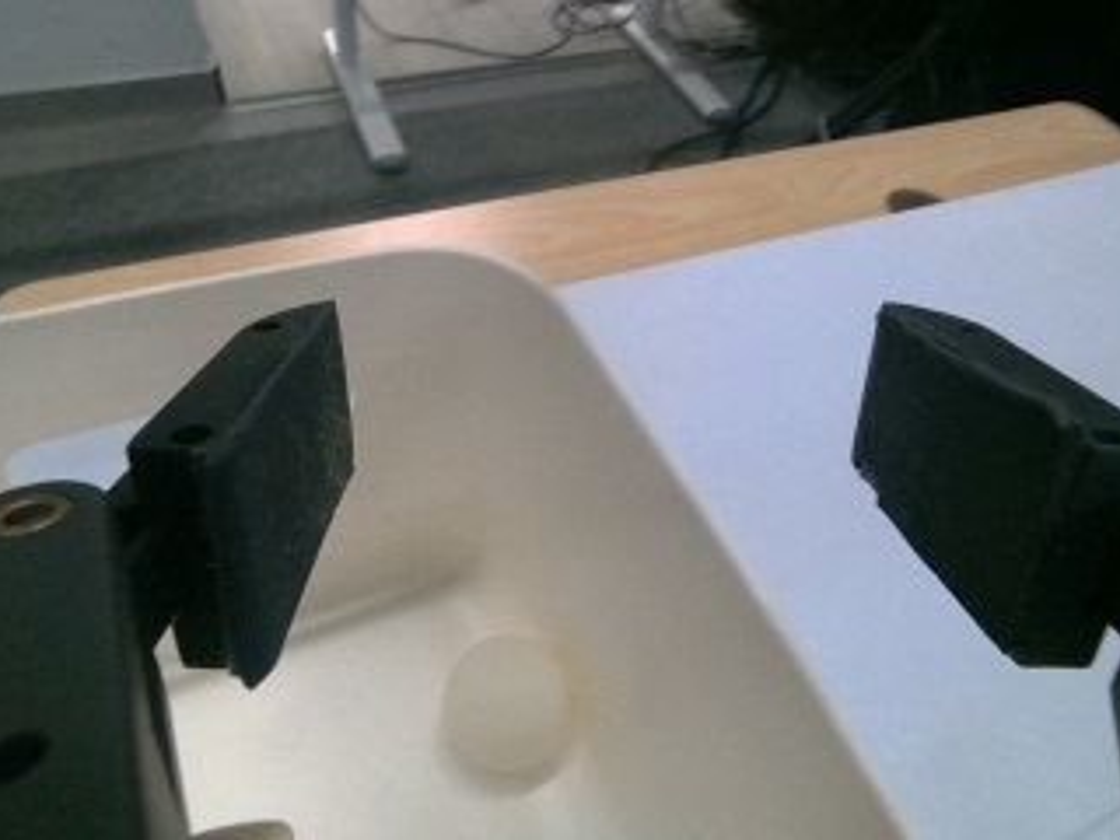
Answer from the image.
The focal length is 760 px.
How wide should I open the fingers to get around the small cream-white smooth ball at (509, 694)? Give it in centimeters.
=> 4.2
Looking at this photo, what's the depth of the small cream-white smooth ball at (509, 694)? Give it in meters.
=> 0.259
